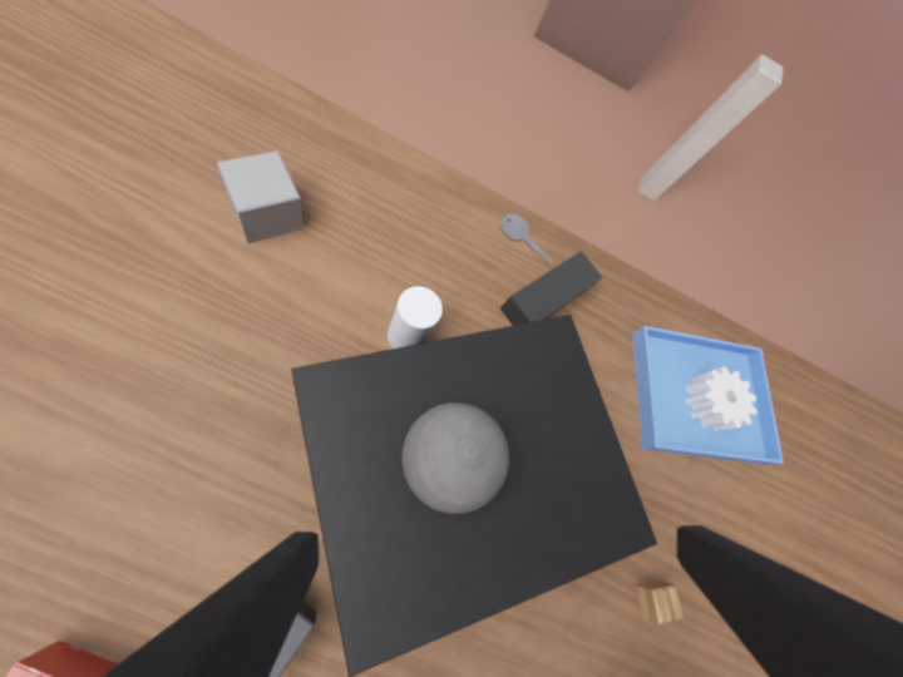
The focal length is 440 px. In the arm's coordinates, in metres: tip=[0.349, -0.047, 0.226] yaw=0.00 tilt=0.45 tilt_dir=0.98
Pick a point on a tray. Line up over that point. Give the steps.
Tray: at (671, 394)
Spot straight below the gripper: (398, 519)
Error right in the image ≈ 0.236 m
Error up in the image ≈ 0.091 m
Image right, in the arm's axes = (cos(yaw), sin(yaw)) = (cos(0.00), sin(0.00)) = (1.000, 0.000)
Image up, in the arm's axes = (-sin(yaw), cos(yaw)) = (0.000, 1.000)
Move = error right × image right + error up × image up = 0.236 × (1.000, 0.000) + 0.091 × (0.000, 1.000) = (0.236, 0.091) m
Goal = tip + move = (0.349, -0.047) + (0.236, 0.091) = (0.585, 0.044) m
Length of the move = √(0.236² + 0.091²) = 0.253 m
Already lined up (within 0.02 m)? 0.253 ≥ 0.02, so no
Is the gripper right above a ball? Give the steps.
Ball: at (455, 458)
Spot straight below the gripper: (398, 519)
Error right in the image ≈ 0.017 m
Error up in the image ≈ 0.028 m
Image right, in the arm's axes = (cos(yaw), sin(yaw)) = (cos(0.00), sin(0.00)) = (1.000, 0.000)
Image up, in the arm's axes = (-sin(yaw), cos(yaw)) = (0.000, 1.000)
Move = error right × image right + error up × image up = 0.017 × (1.000, 0.000) + 0.028 × (0.000, 1.000) = (0.017, 0.028) m
Goal = tip + move = (0.349, -0.047) + (0.017, 0.028) = (0.366, -0.019) m
Length of the move = √(0.017² + 0.028²) = 0.033 m
Lined up (within 0.02 m)? 0.033 ≥ 0.02, so no
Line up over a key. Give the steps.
Key: at (519, 232)
Spot straight below the gripper: (398, 519)
Error right in the image ≈ 0.107 m
Error up in the image ≈ 0.231 m
Image right, in the arm's axes = (cos(yaw), sin(yaw)) = (cos(0.00), sin(0.00)) = (1.000, 0.000)
Image up, in the arm's axes = (-sin(yaw), cos(yaw)) = (0.000, 1.000)
Move = error right × image right + error up × image up = 0.107 × (1.000, 0.000) + 0.231 × (0.000, 1.000) = (0.107, 0.231) m
Goal = tip + move = (0.349, -0.047) + (0.107, 0.231) = (0.456, 0.184) m
Length of the move = √(0.107² + 0.231²) = 0.255 m
Already lined up (within 0.02 m)? 0.255 ≥ 0.02, so no
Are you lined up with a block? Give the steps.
Block: at (659, 602)
Spot straight below the gripper: (398, 519)
Error right in the image ≈ 0.180 m
Error up in the image ≈ -0.057 m
Image right, in the arm's axes = (cos(yaw), sin(yaw)) = (cos(0.00), sin(0.00)) = (1.000, 0.000)
Image up, in the arm's axes = (-sin(yaw), cos(yaw)) = (0.000, 1.000)
Move = error right × image right + error up × image up = 0.180 × (1.000, 0.000) + (-0.057) × (0.000, 1.000) = (0.180, -0.057) m
Goal = tip + move = (0.349, -0.047) + (0.180, -0.057) = (0.529, -0.104) m
Length of the move = √(0.180² + (-0.057)²) = 0.189 m
Lined up (within 0.02 m)? 0.189 ≥ 0.02, so no
